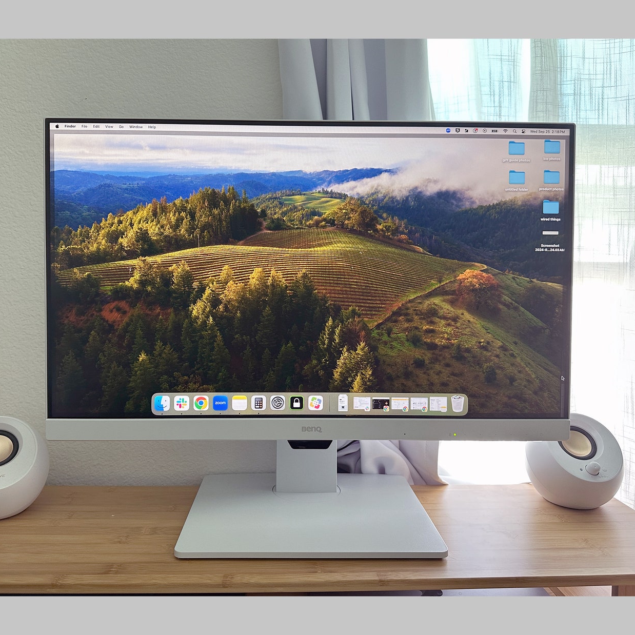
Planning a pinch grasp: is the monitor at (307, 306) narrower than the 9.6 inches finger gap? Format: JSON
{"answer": false}
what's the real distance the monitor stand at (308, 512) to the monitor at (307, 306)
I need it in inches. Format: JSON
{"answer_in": 9.5}
